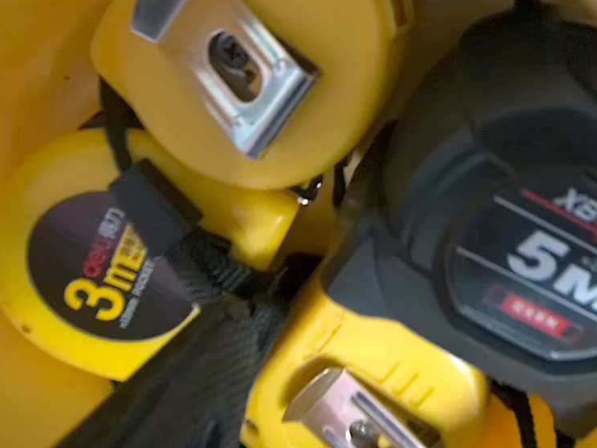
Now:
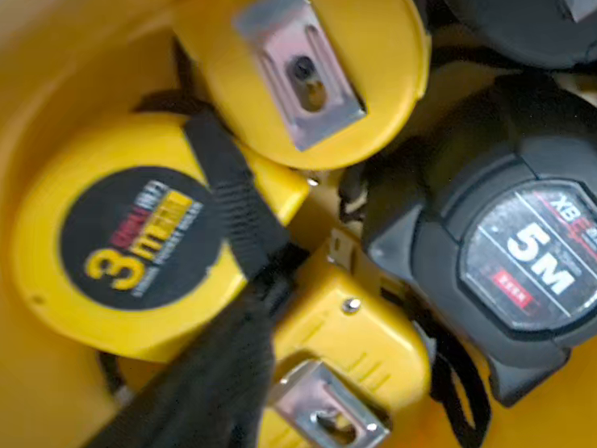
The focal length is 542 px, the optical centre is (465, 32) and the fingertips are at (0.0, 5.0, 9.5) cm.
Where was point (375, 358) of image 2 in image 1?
[411, 369]
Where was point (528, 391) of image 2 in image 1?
out of view
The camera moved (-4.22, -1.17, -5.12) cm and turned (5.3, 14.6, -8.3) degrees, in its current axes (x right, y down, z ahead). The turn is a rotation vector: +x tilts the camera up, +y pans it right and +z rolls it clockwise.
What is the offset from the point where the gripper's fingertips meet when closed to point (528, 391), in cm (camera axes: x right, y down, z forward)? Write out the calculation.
Match in image 1: out of view, so can't triangulate
Depth by eye ≈ 15.6 cm
Right of the camera ≈ 1.8 cm
Down from the camera ≈ 9.7 cm
From the fingertips = (right, down, depth) − fingertips = (1.8, 9.7, 15.6) − (0.0, 5.0, 9.5) = (1.8, 4.7, 6.1) cm
Between the fingers? no
